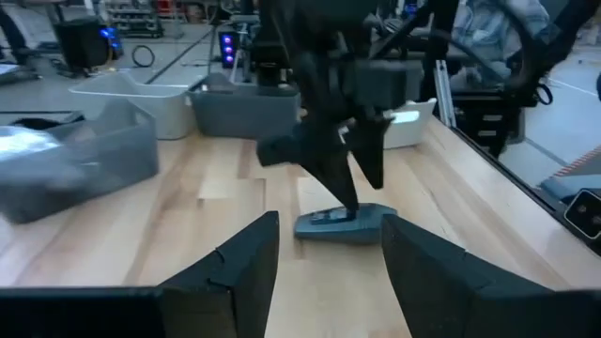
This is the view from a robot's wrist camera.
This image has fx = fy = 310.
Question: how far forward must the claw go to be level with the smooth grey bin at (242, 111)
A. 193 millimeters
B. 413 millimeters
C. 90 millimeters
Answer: B

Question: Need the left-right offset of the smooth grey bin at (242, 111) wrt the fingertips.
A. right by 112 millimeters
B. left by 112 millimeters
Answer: B

